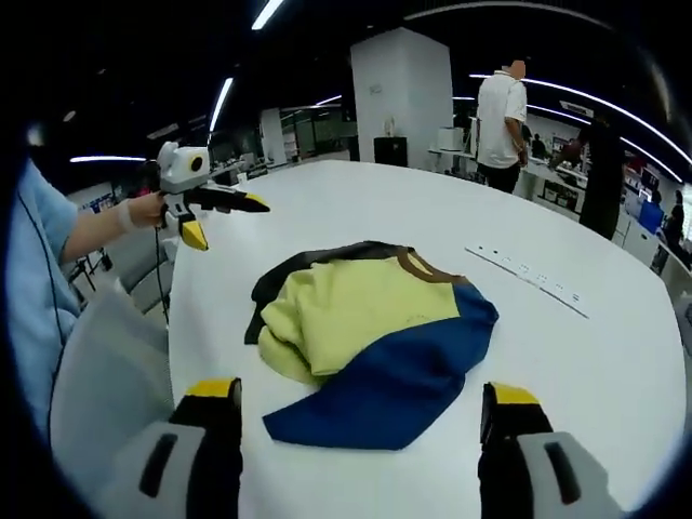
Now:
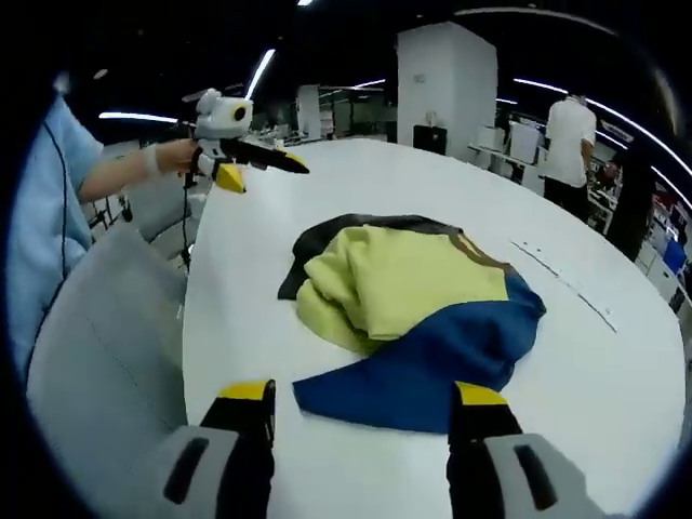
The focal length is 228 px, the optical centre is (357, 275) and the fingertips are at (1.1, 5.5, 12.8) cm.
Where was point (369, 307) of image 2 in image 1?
[311, 347]
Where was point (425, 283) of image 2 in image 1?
[365, 316]
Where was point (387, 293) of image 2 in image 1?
[326, 333]
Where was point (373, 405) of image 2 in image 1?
[329, 430]
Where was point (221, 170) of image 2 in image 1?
[184, 228]
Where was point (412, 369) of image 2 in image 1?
[360, 396]
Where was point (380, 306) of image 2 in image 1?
[321, 345]
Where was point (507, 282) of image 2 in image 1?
[457, 296]
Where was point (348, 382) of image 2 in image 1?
[307, 412]
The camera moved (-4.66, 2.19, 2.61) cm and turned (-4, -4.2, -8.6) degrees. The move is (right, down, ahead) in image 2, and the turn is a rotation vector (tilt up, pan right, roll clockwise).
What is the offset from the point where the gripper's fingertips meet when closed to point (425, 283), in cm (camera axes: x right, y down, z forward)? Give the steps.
Same point in image 1: (365, 316)
Lens distortion: small
Without the rotation = (365, 316) rotated by (4, 4.2, 8.6) degrees = (377, 302)
Disparity in x = 377 - 425 = -48 px
Pixels from centre = 377 - 357 = 20 px
Depth = (focal length * move right - pixels from centre * move ahead) / disparity = (228 * (-4.66) - 20 * 2.61) / (-48) = (-1062.48 - 52.2) / (-48) = -1114.68 / (-48) = 23.2 cm
Right of the camera: about 7.1 cm
Down from the camera: about 0.8 cm
Offset = (right, down, depth) - fingertips = (7.1, 0.8, 23.2) - (1.1, 5.5, 12.8) = (6.0, -4.7, 10.4) cm
Between the fingers? no
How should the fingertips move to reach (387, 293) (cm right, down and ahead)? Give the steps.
Same point in image 1: (326, 333)
Lens distortion: small
Without the rotation = (326, 333) rotated by (4, 4.2, 8.6) degrees = (336, 312)
Disparity in x = 336 - 387 = -51 px
Pixels from centre = 336 - 357 = -21 px
Depth = (focal length * move right - pixels from centre * move ahead) / disparity = (228 * (-4.66) - (-21) * 2.61) / (-51) = (-1062.48 - (-54.81)) / (-51) = -1007.67 / (-51) = 19.8 cm
Right of the camera = (x - centre x) * depth / focal length = (387 - 357) * 19.8 / 228 = 2.6 cm
Down from the camera = (y - centre y) * depth / focal length = (293 - 275) * 19.8 / 228 = 1.6 cm
Offset = (right, down, depth) - fingertips = (2.6, 1.6, 19.8) - (1.1, 5.5, 12.8) = (1.5, -3.9, 7.0) cm
Between the fingers? no
